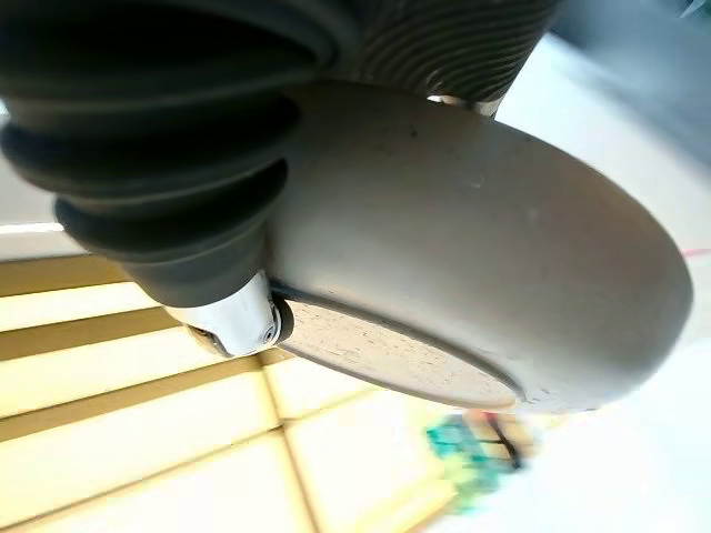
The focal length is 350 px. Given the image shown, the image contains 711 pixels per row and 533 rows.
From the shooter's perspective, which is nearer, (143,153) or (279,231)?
(143,153)

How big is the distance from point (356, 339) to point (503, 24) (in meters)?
0.099

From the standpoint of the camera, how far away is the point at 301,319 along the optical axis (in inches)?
4.96

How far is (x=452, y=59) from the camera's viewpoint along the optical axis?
88mm

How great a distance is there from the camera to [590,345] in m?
0.087

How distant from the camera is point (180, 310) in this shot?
94 mm

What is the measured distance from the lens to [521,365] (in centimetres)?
9.3

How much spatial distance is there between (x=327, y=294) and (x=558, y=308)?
0.053 meters

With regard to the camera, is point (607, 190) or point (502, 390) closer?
point (607, 190)

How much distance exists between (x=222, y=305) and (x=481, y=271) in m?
0.065

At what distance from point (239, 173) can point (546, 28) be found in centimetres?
8.2

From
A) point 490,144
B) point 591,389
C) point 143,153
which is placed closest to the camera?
point 143,153

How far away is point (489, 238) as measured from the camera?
76 millimetres

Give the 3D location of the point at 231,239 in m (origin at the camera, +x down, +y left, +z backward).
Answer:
(-0.009, 0.022, -0.073)

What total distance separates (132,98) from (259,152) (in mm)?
20

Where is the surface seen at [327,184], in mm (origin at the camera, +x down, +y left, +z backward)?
(-22, 3, -77)

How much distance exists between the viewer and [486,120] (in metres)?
0.077

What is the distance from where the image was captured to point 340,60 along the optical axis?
0.213 feet

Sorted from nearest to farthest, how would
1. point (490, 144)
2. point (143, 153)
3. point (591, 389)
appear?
point (143, 153) → point (490, 144) → point (591, 389)

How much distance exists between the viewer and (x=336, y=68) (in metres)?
0.068

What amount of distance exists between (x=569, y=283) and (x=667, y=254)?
0.032 meters

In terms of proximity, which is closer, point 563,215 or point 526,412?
point 563,215

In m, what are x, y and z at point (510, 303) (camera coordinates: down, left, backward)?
(0.005, -0.039, -0.079)
